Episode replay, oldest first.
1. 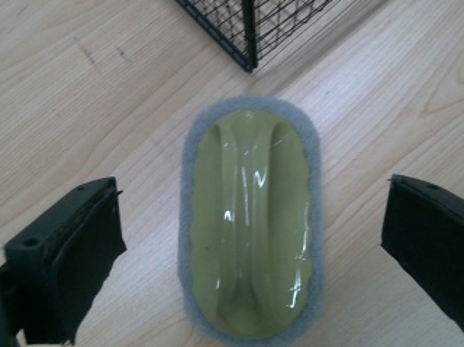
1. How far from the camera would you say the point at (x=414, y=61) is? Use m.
0.204
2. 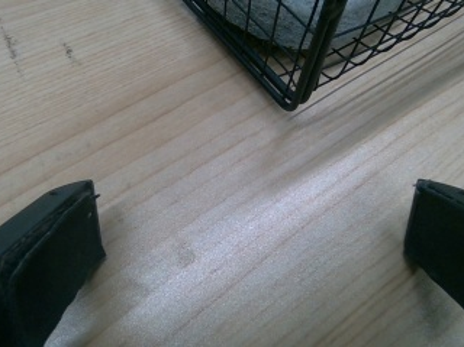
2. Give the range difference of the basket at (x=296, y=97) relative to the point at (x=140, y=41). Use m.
-0.030
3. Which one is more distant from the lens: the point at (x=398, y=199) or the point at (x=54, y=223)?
point at (x=398, y=199)
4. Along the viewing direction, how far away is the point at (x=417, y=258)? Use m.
0.095
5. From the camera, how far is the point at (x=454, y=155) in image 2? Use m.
0.117
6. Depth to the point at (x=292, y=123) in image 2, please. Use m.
0.120
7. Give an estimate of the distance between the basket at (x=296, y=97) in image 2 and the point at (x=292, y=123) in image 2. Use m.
0.015
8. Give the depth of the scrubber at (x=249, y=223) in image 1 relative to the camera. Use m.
0.147
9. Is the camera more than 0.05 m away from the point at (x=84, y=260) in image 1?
yes
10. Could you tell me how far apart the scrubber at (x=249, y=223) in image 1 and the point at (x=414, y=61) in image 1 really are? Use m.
0.154
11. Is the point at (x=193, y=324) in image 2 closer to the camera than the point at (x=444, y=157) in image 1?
yes
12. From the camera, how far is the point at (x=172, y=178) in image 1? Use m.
0.205
